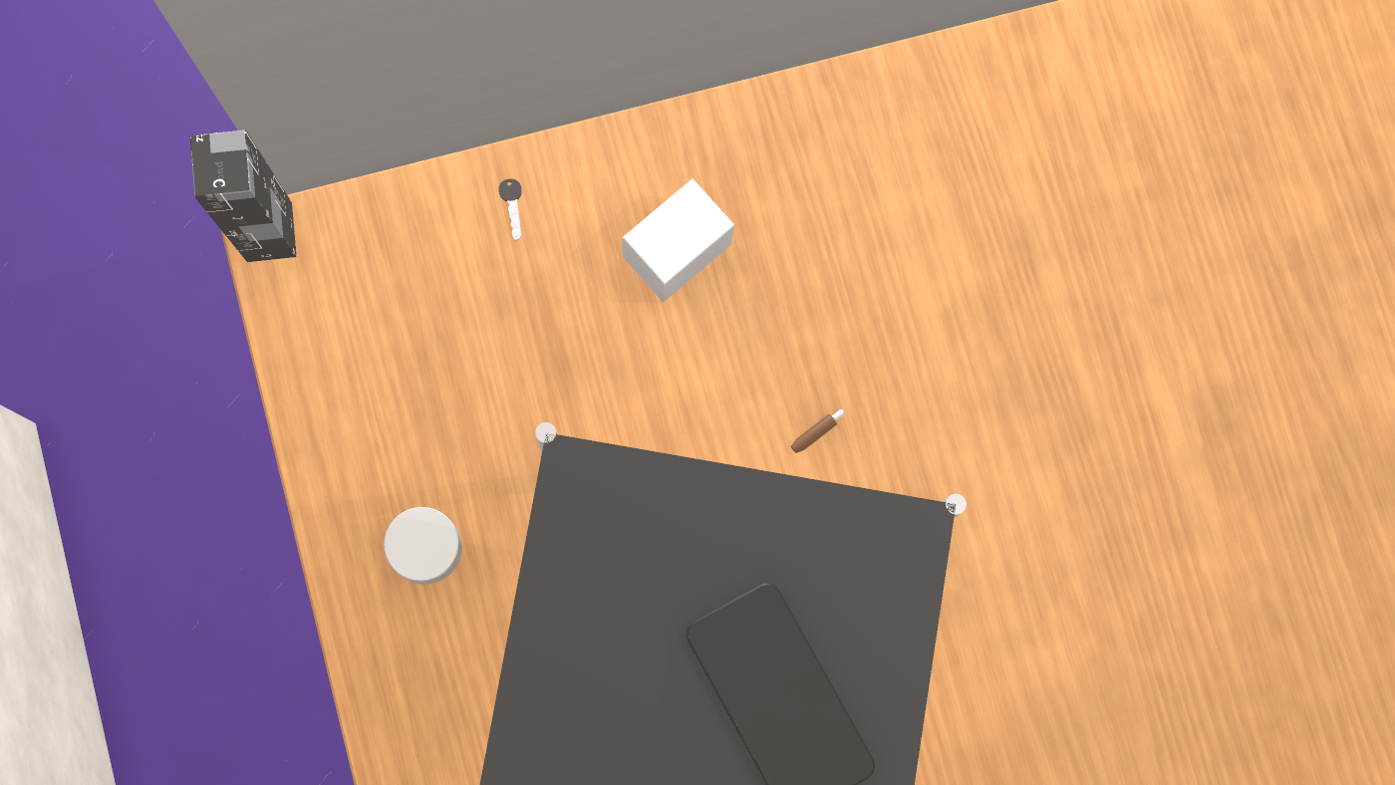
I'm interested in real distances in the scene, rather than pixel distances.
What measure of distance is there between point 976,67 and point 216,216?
2.088ft

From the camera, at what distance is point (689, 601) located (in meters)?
1.306

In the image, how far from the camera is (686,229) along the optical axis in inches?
60.52

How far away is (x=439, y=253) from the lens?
1.593 m

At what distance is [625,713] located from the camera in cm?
129.2

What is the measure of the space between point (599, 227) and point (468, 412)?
18.6cm

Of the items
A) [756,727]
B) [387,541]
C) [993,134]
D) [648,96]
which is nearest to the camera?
[756,727]

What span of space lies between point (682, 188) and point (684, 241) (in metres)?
0.043

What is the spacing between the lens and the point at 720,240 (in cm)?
155.0

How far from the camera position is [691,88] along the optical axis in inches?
88.16

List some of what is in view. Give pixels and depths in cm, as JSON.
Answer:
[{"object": "phone", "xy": [778, 692], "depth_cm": 128.9}]

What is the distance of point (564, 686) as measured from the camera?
1294mm

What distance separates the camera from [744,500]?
1.319 meters

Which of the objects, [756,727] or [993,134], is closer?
[756,727]

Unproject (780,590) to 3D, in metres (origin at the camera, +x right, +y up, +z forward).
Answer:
(0.056, -0.133, 1.309)

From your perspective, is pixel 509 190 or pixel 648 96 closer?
pixel 509 190

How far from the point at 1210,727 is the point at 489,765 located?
0.604 m

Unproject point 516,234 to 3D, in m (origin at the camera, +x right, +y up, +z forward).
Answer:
(-0.148, 0.129, 1.595)
